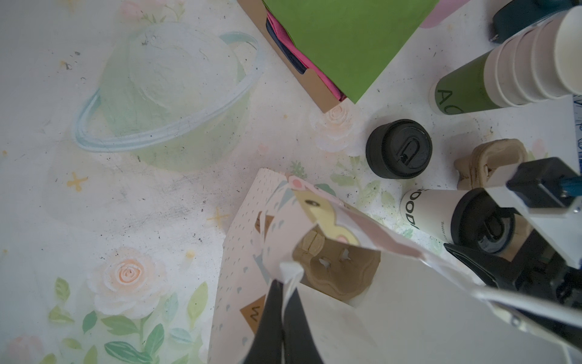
the surface at (x=115, y=213) depth from viewpoint: 281 mm
the surface at (x=146, y=340) camera distance: 294 mm
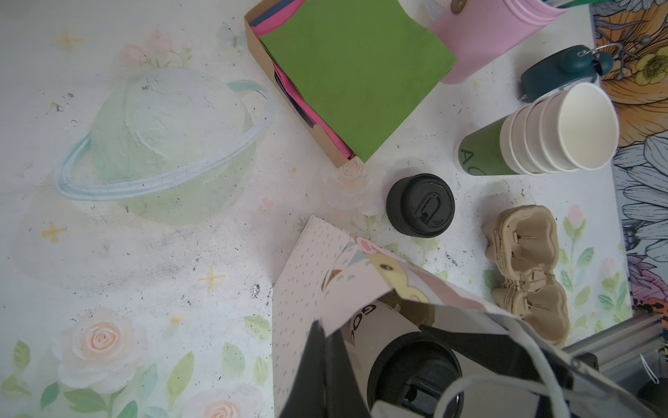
the surface at (x=413, y=55) depth from viewpoint: 330 mm
the surface at (x=310, y=393) camera distance: 62 mm
